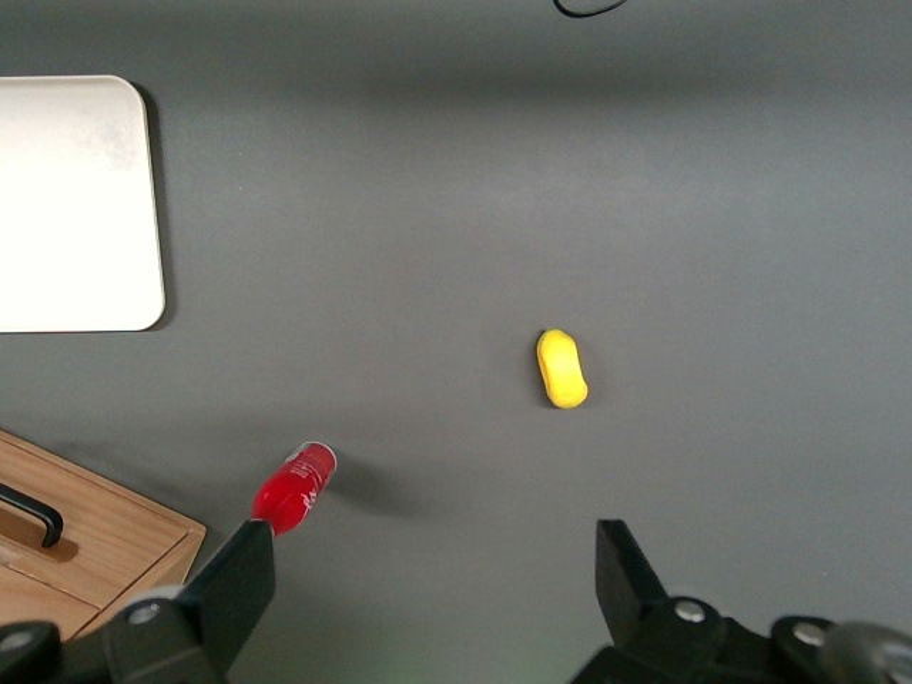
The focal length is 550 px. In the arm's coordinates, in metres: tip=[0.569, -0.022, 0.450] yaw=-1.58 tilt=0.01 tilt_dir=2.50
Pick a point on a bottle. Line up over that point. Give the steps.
Bottle: at (282, 502)
Going straight down, the gripper lands at: (458, 333)
Gap right in the picture: about -0.162 m
Gap up in the picture: about -0.136 m
Picture right, in the arm's axes = (cos(yaw), sin(yaw)) = (cos(-1.58), sin(-1.58)) = (-0.009, -1.000)
Picture up, in the arm's axes = (-sin(yaw), cos(yaw)) = (1.000, -0.009)
Move = gap right * picture right + gap up * picture up = -0.162 * (-0.009, -1.000) + (-0.136) * (1.000, -0.009) = (-0.135, 0.163) m
Target = tip + move = (0.569, -0.022) + (-0.135, 0.163) = (0.434, 0.141) m
Distance to move = sqrt((-0.135)^2 + 0.163^2) = 0.212 m
Lined up to begin with (within 0.02 m)? 0.212 >= 0.02, so no
